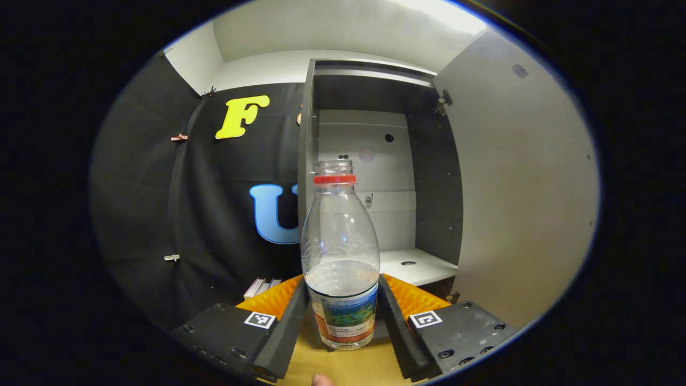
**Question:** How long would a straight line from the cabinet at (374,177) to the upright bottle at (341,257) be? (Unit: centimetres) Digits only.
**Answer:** 51.7

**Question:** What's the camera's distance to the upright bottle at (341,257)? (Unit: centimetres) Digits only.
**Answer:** 10.5

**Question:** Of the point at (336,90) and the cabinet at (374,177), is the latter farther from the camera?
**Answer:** Yes.

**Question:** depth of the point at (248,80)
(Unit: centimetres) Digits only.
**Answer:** 74.5

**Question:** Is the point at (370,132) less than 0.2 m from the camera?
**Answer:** No.

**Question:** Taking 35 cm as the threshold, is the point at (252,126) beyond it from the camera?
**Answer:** Yes.

